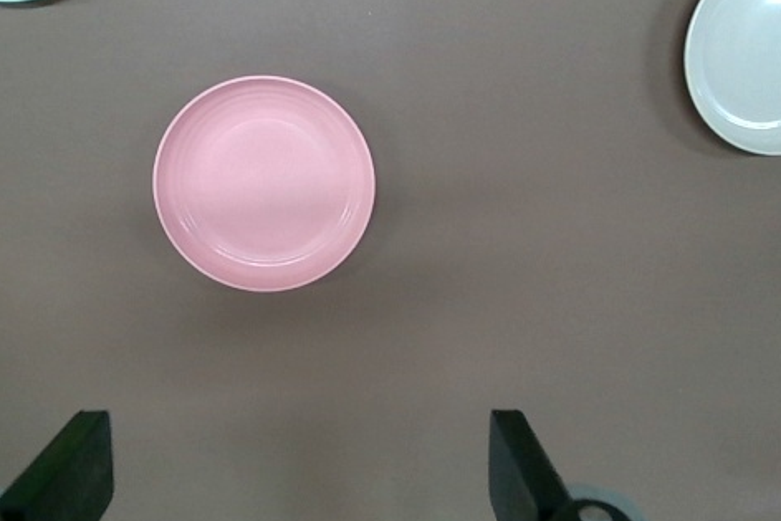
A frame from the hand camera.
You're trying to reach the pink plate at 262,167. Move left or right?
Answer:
left
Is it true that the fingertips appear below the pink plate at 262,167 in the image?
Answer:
yes
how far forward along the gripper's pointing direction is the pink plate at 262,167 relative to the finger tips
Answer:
0.436 m
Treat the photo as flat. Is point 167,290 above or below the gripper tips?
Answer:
above
